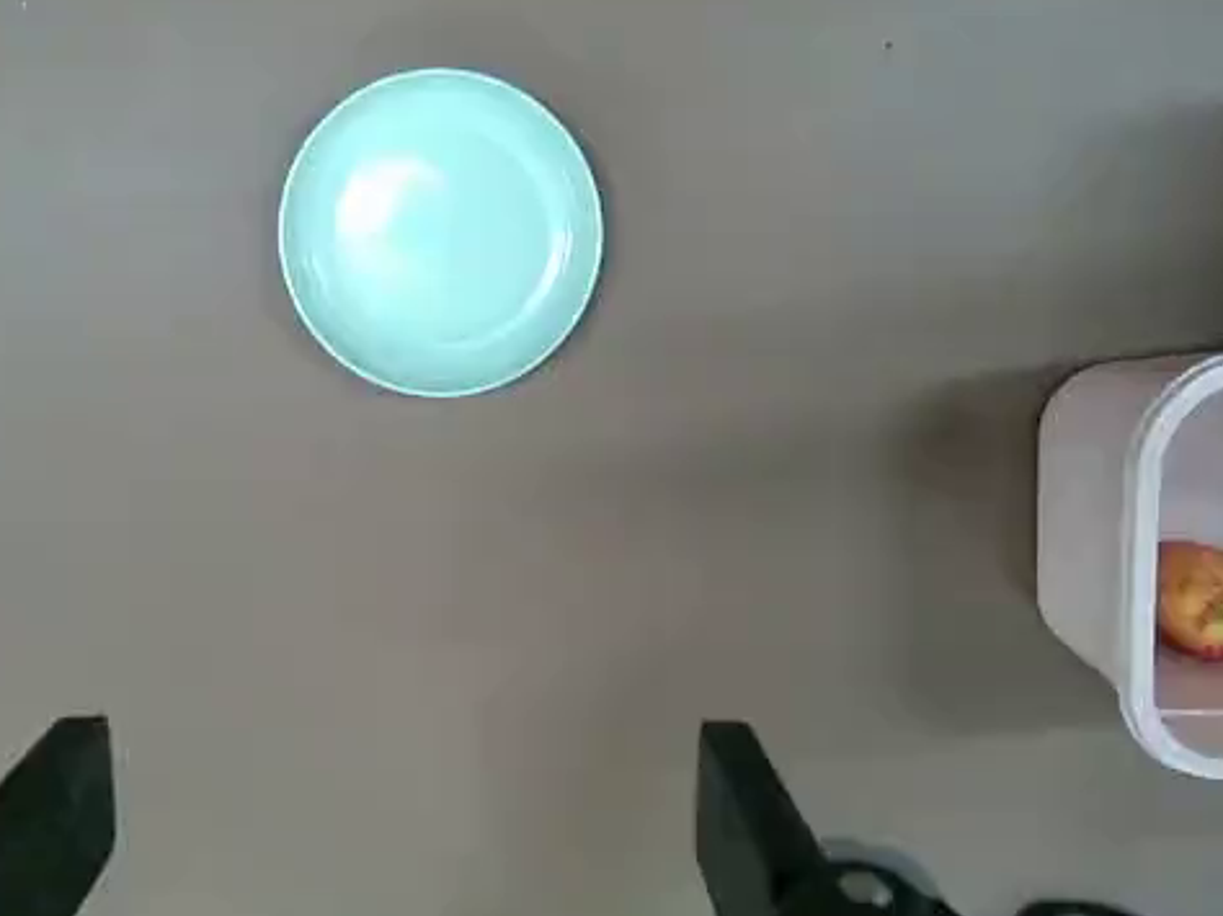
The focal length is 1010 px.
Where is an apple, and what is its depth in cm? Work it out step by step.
Position in the image: (1219, 605)
Edge pixels: (1214, 662), (1219, 551)
Apparent span = sqrt((1219 - 1214)^2 + (662 - 551)^2) = 111 px
Physical span ≈ 6.9 cm
Depth = focal length * physical span / apparent span = 1010 * 6.9 / 111 = 62.8 cm
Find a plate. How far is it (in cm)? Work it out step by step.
Position in the image: (439, 228)
Edge pixels: (441, 70), (441, 396)
Apparent span = 396 - 70 = 326 px
Physical span ≈ 19.9 cm
Depth = focal length * physical span / apparent span = 1010 * 19.9 / 326 = 61.7 cm
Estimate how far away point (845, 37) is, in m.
0.621
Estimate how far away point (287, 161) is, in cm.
63.5
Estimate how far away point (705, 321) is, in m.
0.651
